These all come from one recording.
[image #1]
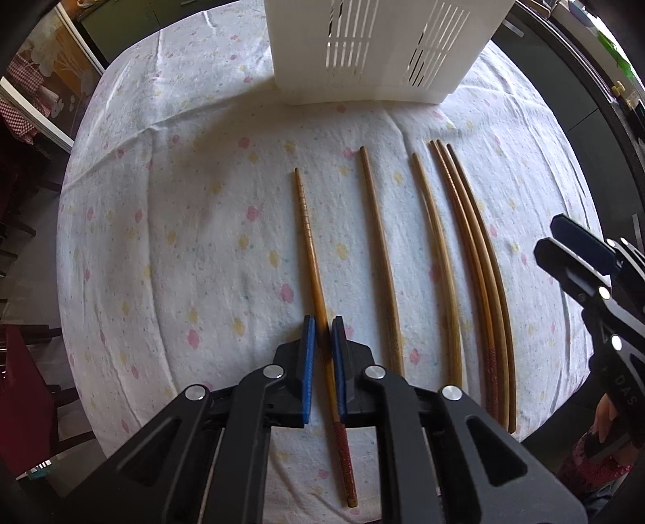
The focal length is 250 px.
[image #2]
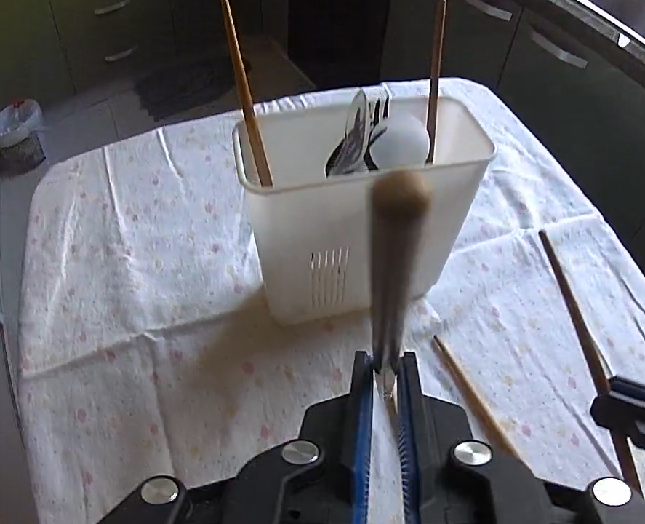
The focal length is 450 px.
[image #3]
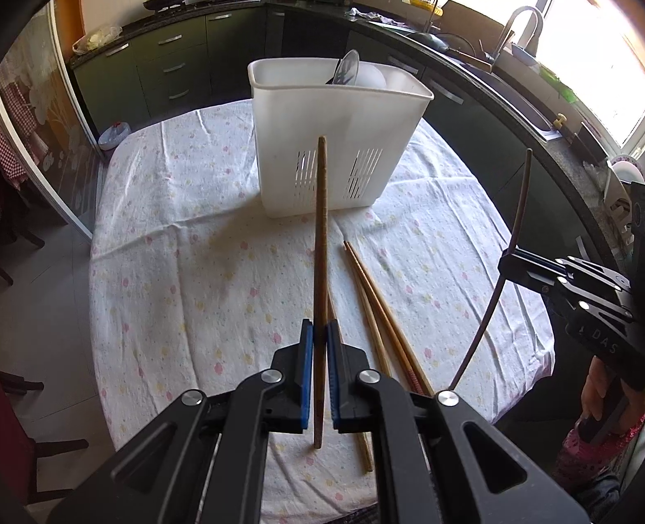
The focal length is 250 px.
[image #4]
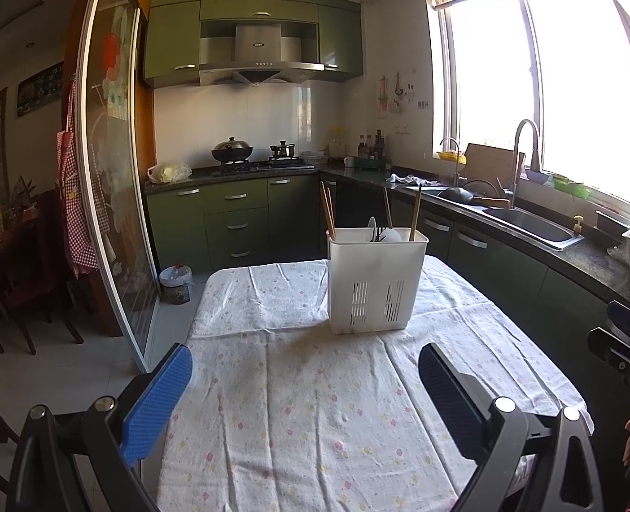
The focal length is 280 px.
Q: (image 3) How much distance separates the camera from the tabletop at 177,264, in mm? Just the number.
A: 231
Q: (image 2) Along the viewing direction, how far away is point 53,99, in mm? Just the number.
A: 1535
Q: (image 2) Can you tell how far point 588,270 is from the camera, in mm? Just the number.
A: 380
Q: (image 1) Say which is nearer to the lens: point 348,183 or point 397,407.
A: point 397,407
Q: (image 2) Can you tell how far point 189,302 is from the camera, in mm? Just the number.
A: 357
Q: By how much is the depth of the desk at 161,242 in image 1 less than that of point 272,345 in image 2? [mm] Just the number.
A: 205
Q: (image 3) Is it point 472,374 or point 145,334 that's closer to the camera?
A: point 145,334
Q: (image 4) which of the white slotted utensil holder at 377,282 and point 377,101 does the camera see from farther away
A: point 377,101
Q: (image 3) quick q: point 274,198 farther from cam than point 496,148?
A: no
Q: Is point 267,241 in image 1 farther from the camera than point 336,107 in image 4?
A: no
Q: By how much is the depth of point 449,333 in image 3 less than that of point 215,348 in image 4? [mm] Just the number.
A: 146
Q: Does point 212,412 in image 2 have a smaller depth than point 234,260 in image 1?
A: no
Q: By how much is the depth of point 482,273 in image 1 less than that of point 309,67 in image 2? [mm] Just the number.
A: 1449
